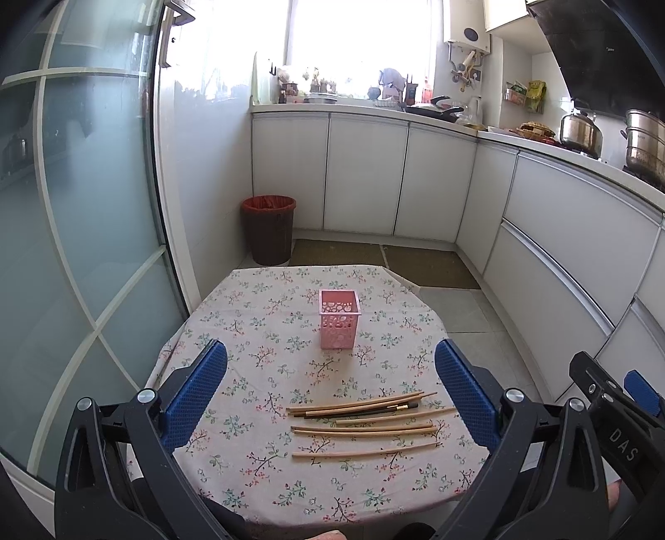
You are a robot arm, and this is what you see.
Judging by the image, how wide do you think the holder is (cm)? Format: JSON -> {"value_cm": 7.0}
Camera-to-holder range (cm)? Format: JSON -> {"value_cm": 47.0}
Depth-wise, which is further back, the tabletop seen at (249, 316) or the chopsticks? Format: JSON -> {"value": "tabletop"}
